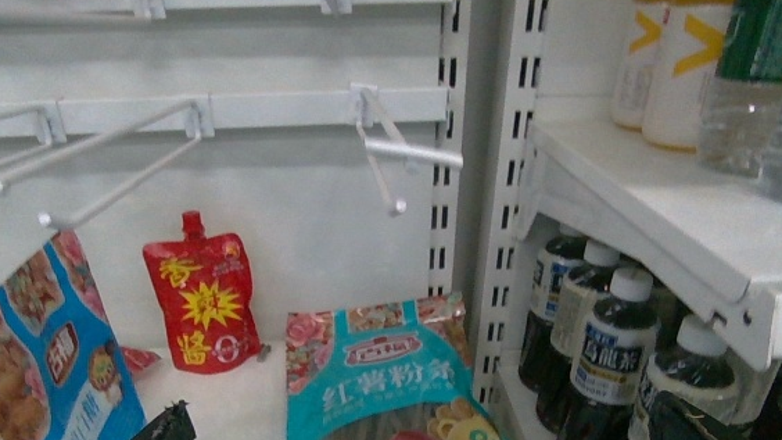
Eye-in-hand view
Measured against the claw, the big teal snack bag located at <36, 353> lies left.
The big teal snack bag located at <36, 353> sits 30.9 cm from the camera.
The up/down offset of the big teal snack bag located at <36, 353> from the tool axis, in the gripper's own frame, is 11.1 cm down.
